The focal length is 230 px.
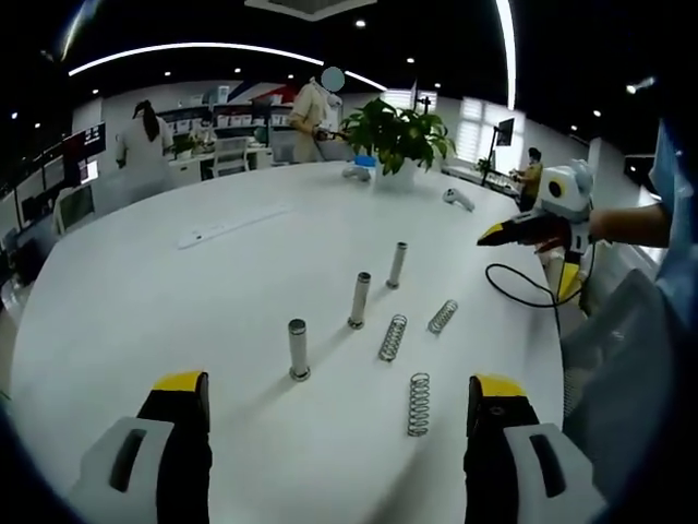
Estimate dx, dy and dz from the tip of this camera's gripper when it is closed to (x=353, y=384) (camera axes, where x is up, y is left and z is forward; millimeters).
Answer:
(-32, -5, 54)

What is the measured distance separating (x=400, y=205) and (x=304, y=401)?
1.879 ft

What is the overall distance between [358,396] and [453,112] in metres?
5.983

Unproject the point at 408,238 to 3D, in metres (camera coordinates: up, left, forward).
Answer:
(0.062, -0.123, 0.421)

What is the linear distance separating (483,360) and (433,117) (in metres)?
0.723

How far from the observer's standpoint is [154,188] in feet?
2.455

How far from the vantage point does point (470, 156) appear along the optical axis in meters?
4.143

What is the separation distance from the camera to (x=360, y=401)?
0.157 meters

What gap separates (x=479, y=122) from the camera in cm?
371.7

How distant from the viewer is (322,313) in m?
0.237

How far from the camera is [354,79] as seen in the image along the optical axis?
4464mm

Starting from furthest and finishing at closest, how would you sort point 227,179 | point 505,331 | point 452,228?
point 227,179, point 452,228, point 505,331

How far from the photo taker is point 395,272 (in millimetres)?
274

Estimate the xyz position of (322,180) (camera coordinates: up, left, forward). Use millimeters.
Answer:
(339, 78, 812)

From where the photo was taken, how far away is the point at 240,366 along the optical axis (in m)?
0.171

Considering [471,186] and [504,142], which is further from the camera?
[504,142]

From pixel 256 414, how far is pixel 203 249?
0.946 ft

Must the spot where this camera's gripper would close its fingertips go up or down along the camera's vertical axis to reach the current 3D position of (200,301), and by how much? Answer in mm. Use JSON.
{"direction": "up", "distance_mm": 24}

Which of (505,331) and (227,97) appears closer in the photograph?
(505,331)

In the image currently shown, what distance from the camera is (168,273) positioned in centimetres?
26.4

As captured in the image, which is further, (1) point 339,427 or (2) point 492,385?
(1) point 339,427

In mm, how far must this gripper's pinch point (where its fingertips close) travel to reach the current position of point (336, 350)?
84

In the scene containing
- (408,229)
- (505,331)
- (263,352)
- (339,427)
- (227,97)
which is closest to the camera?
(339,427)

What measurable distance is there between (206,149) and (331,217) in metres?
3.426

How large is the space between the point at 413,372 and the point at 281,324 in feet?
0.435

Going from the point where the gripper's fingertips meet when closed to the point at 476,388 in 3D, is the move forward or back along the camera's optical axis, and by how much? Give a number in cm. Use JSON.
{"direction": "back", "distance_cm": 3.3}

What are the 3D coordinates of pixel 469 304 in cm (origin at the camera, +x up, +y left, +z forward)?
(-4.3, -16.5, 26.8)
